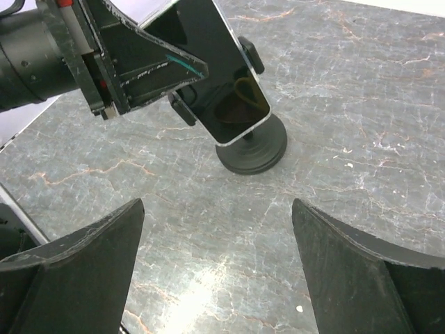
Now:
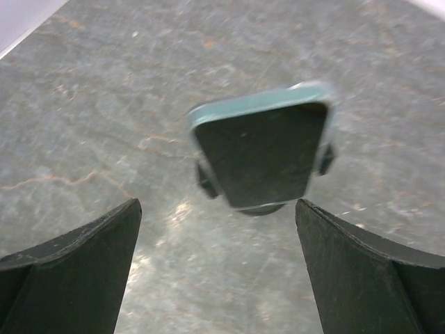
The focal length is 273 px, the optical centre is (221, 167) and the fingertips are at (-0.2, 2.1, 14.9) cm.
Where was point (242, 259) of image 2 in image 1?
[247, 206]
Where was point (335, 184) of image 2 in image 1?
[322, 136]
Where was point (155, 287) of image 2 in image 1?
[172, 240]
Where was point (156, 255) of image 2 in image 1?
[173, 214]
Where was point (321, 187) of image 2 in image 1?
[310, 141]
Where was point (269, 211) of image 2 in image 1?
[267, 167]
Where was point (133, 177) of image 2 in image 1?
[152, 160]
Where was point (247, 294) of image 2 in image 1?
[255, 235]
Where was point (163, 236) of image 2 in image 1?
[177, 199]
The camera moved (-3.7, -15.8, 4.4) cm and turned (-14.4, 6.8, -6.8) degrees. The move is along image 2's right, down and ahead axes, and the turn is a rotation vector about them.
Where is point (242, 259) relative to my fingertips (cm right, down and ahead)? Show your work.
Match in image 1: (247, 206)
Lens distortion: small
Corrected for the turn = (247, 206) rotated by (14.4, -6.8, 6.8) degrees = (214, 138)
Parallax in y = 138 − 259 = -121 px
Pixels from centre = 138 − 167 = -29 px
Depth = (focal length × move down − pixels from centre × move ahead) ÷ parallax = (273 × (-15.8) − (-29) × 4.4) ÷ (-121) = (-4313.4 − (-127.6)) ÷ (-121) = -4185.8 ÷ (-121) = 34.6 cm
Right of the camera = (x − centre x) × depth ÷ focal length = (242 − 221) × 34.6 ÷ 273 = 2.7 cm
Down from the camera = (y − centre y) × depth ÷ focal length = (259 − 167) × 34.6 ÷ 273 = 11.7 cm
Offset = (right, down, depth) − fingertips = (2.7, 11.7, 34.6) − (-0.2, 2.1, 14.9) = (2.9, 9.6, 19.7) cm
Between the fingers? no
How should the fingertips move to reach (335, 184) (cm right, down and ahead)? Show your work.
Match in image 1: (322, 136)
Lens distortion: small
Corrected for the turn = (322, 136) rotated by (14.4, -6.8, 6.8) degrees = (298, 76)
Parallax in y = 76 − 184 = -108 px
Pixels from centre = 76 − 167 = -91 px
Depth = (focal length × move down − pixels from centre × move ahead) ÷ parallax = (273 × (-15.8) − (-91) × 4.4) ÷ (-108) = (-4313.4 − (-400.4)) ÷ (-108) = -3913 ÷ (-108) = 36.2 cm
Right of the camera = (x − centre x) × depth ÷ focal length = (335 − 221) × 36.2 ÷ 273 = 15.1 cm
Down from the camera = (y − centre y) × depth ÷ focal length = (184 − 167) × 36.2 ÷ 273 = 2.3 cm
Offset = (right, down, depth) − fingertips = (15.1, 2.3, 36.2) − (-0.2, 2.1, 14.9) = (15.3, 0.2, 21.3) cm
Between the fingers? no
